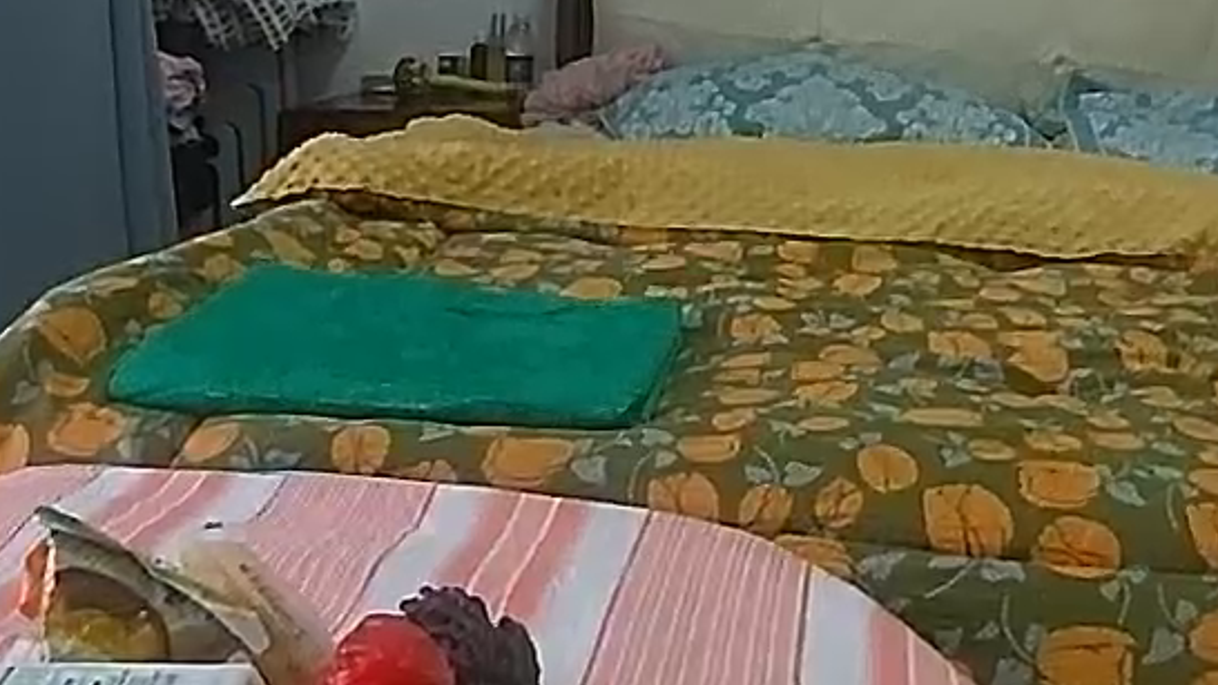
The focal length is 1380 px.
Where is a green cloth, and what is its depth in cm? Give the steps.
Location: (293, 342)
Edges: (147, 336), (671, 357)
Size in pixels = √((671 − 147)² + (357 − 336)²) = 524 px
Actual size ≈ 35.4 cm
Depth = focal length × actual size ÷ size in pixels = 1380 × 35.4 ÷ 524 = 93.2 cm
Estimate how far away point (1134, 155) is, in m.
2.080
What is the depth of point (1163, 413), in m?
0.878
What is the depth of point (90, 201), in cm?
200.8
